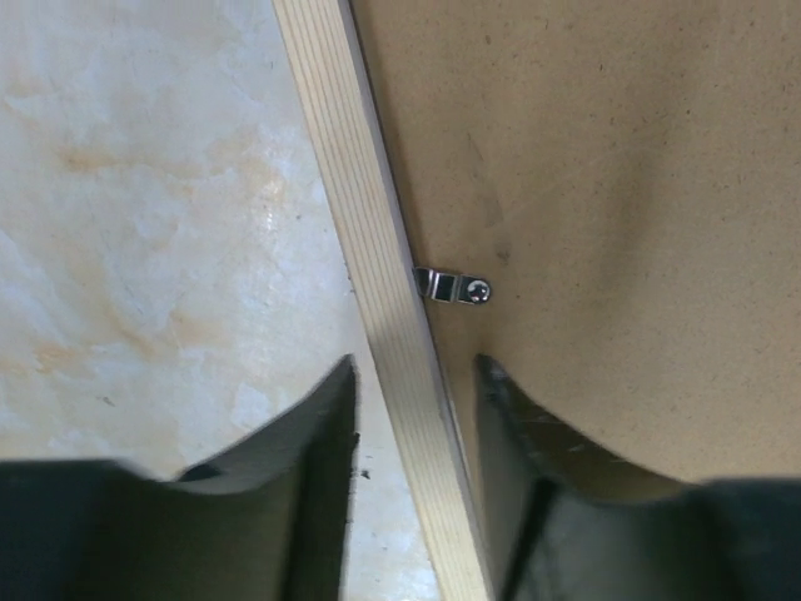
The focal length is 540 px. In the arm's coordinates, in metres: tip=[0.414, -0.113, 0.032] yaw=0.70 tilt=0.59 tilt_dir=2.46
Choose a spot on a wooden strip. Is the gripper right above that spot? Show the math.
Wooden strip: pixel (316, 24)
Where the gripper would land: (425, 350)
Error right in the image ≈ -0.028 m
Error up in the image ≈ 0.089 m
Image right, in the arm's axes = (cos(yaw), sin(yaw)) = (cos(0.70), sin(0.70)) = (0.765, 0.644)
Image up, in the arm's axes = (-sin(yaw), cos(yaw)) = (-0.644, 0.765)
Move = error right × image right + error up × image up = -0.028 × (0.765, 0.644) + 0.089 × (-0.644, 0.765) = (-0.079, 0.050) m
Target = tip + move = (0.414, -0.113) + (-0.079, 0.050) = (0.335, -0.063) m
Length of the move = √((-0.079)² + 0.050²) = 0.093 m
Lined up (within 0.02 m)? 0.093 ≥ 0.02, so no
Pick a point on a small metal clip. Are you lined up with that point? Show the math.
Small metal clip: pixel (442, 287)
Where the gripper would land: (425, 350)
Error right in the image ≈ 0.004 m
Error up in the image ≈ 0.020 m
Image right, in the arm's axes = (cos(yaw), sin(yaw)) = (cos(0.70), sin(0.70)) = (0.765, 0.644)
Image up, in the arm's axes = (-sin(yaw), cos(yaw)) = (-0.644, 0.765)
Move = error right × image right + error up × image up = 0.004 × (0.765, 0.644) + 0.020 × (-0.644, 0.765) = (-0.010, 0.018) m
Target = tip + move = (0.414, -0.113) + (-0.010, 0.018) = (0.404, -0.095) m
Length of the move = √((-0.010)² + 0.018²) = 0.021 m
Lined up (within 0.02 m)? 0.021 ≥ 0.02, so no
